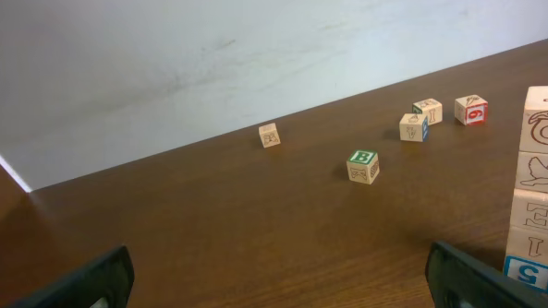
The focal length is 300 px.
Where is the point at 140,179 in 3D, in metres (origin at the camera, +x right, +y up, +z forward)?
(-0.253, -0.048, 0.572)

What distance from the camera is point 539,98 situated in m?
0.166

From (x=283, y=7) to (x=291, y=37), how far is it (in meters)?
0.053

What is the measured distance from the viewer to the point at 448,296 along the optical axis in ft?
0.265

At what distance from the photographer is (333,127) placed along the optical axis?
1.739ft

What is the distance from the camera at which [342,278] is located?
0.277 meters

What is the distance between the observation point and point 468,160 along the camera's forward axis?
0.361 meters

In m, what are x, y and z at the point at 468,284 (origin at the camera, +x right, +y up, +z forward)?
(0.048, -0.032, 0.072)

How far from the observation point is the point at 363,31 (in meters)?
0.562

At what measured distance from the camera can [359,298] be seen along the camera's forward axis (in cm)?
25.7

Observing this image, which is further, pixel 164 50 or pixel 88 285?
pixel 164 50

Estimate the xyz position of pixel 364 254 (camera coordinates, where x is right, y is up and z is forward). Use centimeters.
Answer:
(8.9, -10.0, 29.2)

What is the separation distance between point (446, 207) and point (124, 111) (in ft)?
1.893

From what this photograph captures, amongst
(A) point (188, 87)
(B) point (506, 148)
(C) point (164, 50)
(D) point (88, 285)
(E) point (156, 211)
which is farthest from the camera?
(A) point (188, 87)

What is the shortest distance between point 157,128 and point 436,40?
23.18 inches

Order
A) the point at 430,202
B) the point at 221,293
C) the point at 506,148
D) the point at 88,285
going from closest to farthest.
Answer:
the point at 88,285 < the point at 221,293 < the point at 430,202 < the point at 506,148

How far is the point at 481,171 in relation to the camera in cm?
34.1

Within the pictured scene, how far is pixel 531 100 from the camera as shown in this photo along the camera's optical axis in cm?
16.7

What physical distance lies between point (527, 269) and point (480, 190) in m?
0.118

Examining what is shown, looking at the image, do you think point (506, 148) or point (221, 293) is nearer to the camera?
point (221, 293)

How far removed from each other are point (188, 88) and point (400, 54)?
425 millimetres

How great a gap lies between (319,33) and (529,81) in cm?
36.1
